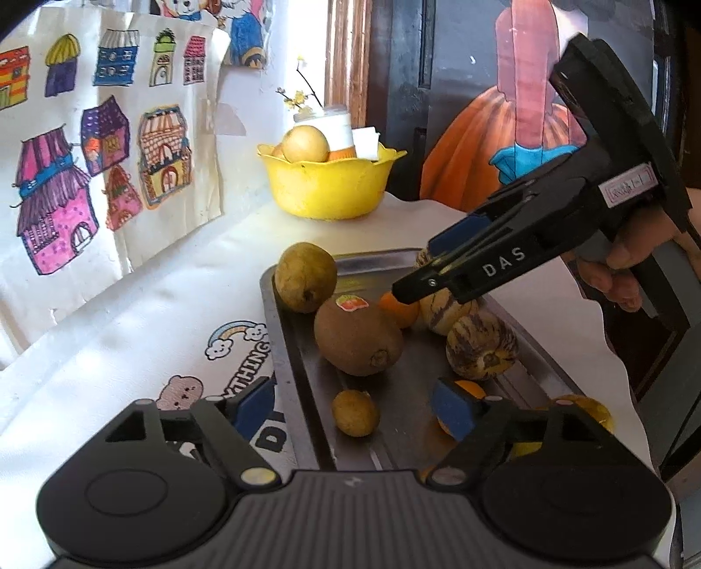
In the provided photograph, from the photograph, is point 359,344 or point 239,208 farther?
point 239,208

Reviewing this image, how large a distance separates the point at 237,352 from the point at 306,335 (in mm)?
56

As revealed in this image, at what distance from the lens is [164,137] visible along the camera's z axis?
0.266 meters

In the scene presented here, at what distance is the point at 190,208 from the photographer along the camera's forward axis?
34.0 centimetres

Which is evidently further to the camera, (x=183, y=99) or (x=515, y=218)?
(x=183, y=99)

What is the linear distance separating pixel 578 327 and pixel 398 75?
65.4cm

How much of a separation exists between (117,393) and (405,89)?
76.9cm

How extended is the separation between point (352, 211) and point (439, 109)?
16.81 inches

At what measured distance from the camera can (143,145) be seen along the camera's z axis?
0.242m

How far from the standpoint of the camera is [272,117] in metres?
0.457

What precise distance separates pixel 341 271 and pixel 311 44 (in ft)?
1.404

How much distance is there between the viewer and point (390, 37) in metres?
0.555

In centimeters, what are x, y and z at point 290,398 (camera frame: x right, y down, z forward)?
(-3.7, 5.7, 18.6)

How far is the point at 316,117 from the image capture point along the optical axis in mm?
375

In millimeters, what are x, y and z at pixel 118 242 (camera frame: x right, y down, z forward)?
(-215, -56, 238)

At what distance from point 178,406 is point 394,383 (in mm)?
150

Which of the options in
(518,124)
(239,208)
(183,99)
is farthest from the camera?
(518,124)

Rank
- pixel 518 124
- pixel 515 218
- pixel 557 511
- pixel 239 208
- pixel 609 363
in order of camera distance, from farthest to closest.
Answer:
pixel 518 124 → pixel 239 208 → pixel 609 363 → pixel 515 218 → pixel 557 511

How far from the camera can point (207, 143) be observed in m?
0.336

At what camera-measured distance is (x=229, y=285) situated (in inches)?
12.26

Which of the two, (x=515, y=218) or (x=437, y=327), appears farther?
(x=437, y=327)

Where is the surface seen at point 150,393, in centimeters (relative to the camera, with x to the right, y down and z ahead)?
(-14.3, 6.4, 19.2)

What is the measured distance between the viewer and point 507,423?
0.258ft
